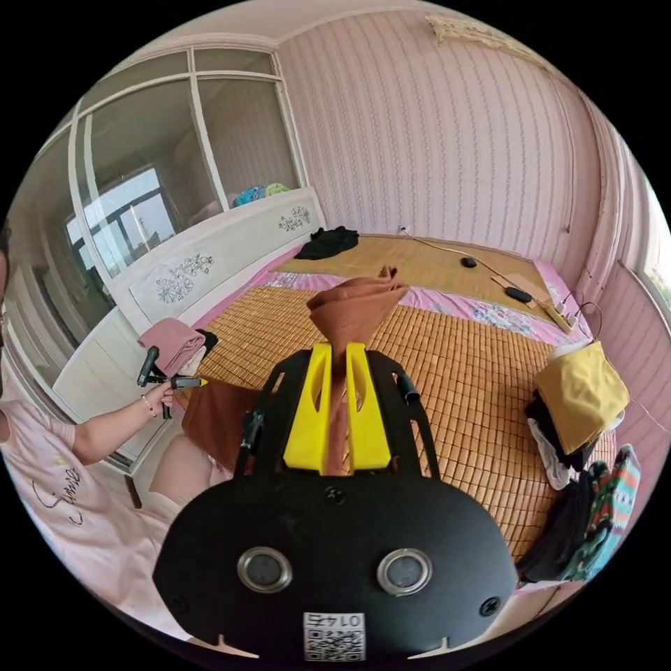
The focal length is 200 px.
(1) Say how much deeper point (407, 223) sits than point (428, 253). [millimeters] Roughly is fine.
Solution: 274
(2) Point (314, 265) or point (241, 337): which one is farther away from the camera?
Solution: point (314, 265)
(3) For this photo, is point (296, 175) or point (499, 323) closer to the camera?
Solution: point (499, 323)
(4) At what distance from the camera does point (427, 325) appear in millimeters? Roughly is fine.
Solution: 708
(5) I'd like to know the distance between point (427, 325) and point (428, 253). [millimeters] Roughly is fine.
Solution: 769
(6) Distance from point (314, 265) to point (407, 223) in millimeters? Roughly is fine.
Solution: 927
